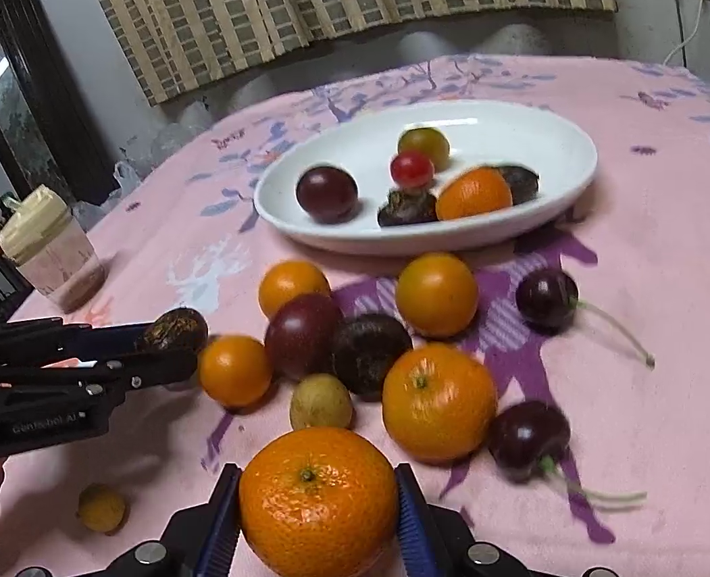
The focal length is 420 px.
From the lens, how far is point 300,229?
23.5 cm

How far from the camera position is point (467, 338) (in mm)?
188

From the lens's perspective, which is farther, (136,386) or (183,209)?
(183,209)

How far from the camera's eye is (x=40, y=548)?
145 mm

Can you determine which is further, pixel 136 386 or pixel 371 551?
pixel 136 386

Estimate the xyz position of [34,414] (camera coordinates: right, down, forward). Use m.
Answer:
(-0.114, 0.039, 0.111)

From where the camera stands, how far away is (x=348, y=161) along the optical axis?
0.378 metres

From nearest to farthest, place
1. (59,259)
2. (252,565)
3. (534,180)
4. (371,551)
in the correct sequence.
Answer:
1. (371,551)
2. (252,565)
3. (534,180)
4. (59,259)

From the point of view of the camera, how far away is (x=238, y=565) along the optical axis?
0.406ft

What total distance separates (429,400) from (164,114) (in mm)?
1585

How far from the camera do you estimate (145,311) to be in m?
0.296

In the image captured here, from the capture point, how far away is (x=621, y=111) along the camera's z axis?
1.207 feet

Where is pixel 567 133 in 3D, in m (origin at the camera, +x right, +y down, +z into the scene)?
(0.167, -0.130, 0.284)

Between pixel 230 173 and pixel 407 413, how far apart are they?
0.433 m

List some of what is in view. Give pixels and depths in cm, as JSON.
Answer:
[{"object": "red tomato", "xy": [411, 168], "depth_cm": 28.9}, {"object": "small yellow fruit", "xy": [102, 508], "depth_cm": 14.3}, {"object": "orange mandarin", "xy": [318, 506], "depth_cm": 8.9}, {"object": "white oval plate", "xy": [540, 133], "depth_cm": 31.3}, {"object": "small yellow-green fruit", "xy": [320, 401], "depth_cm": 15.4}, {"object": "dark purple plum", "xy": [303, 334], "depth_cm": 17.5}]

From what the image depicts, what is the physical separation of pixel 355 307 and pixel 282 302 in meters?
0.040

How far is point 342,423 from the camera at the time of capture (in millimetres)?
156

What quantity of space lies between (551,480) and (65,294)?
430mm
